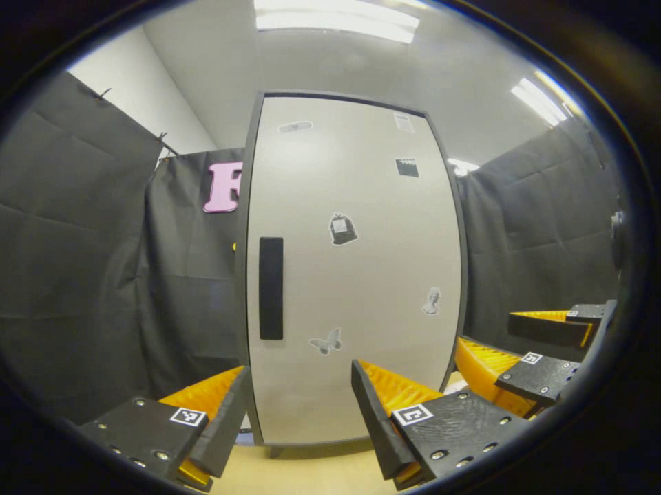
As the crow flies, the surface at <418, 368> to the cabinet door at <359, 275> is 221 millimetres.
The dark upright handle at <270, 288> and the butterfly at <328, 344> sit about 121 millimetres from each other.
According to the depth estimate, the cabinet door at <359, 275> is 302 millimetres from the camera.
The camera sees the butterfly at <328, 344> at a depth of 280 millimetres.
